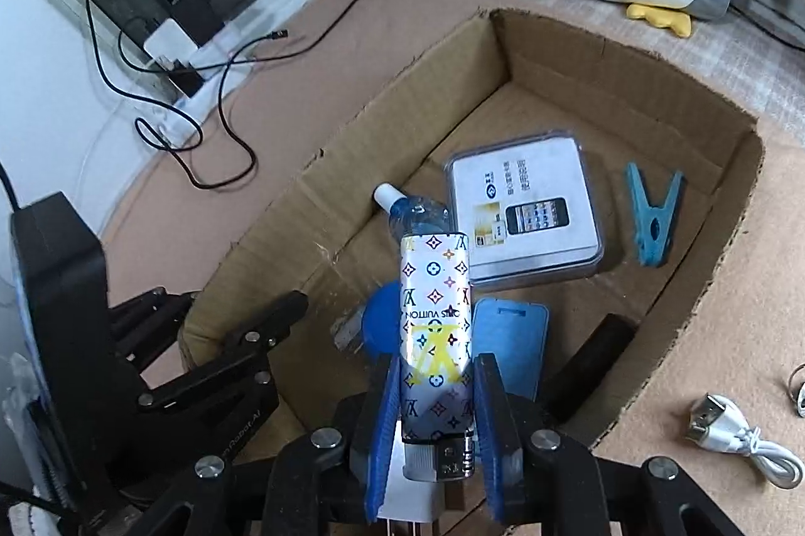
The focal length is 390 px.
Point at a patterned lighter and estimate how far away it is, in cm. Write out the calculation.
Position in the image: (438, 417)
Edges: (401, 358), (470, 356)
Span in the image = √((470 − 401)² + (358 − 356)²) = 69 px
Physical span ≈ 2.1 cm
Depth = focal length × physical span ÷ span in the image = 390 × 2.1 ÷ 69 = 11.9 cm
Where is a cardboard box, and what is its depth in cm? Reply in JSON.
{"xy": [512, 75], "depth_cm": 23.0}
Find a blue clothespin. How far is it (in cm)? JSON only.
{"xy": [654, 222], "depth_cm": 16.7}
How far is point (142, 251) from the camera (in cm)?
30.9
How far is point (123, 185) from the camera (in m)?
0.35
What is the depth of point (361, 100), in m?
0.28
